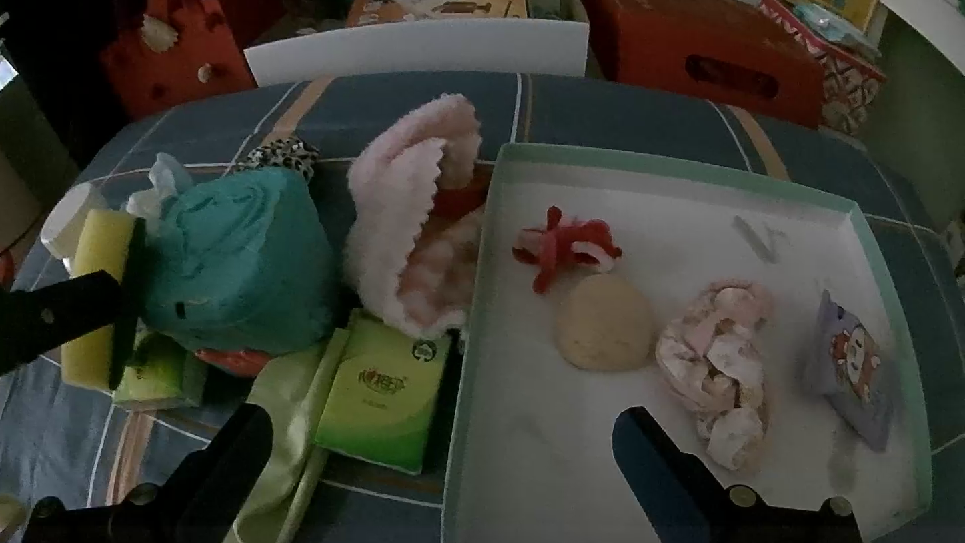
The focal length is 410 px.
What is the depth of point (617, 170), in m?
0.237
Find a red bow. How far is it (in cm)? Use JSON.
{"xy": [565, 243], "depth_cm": 20.1}
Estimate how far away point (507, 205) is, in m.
0.245
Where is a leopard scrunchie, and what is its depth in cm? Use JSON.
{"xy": [281, 153], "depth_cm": 25.6}
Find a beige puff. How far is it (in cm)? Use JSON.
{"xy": [604, 323], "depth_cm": 18.2}
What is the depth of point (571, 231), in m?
0.201
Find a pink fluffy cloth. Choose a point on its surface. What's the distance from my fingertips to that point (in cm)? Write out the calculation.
Where the fingertips would meet: at (440, 399), depth ≈ 12.9 cm
Pink fluffy cloth: at (404, 216), depth ≈ 19.1 cm
Forward = object depth - fingertip depth = 19.1 - 12.9 = 6.2 cm
Right of the fingertips ≈ -1.6 cm
Down from the fingertips ≈ -6.9 cm
Total distance = √(forward² + right² + down²) = √(6.2² + (-1.6)² + (-6.9)²) = 9.4 cm
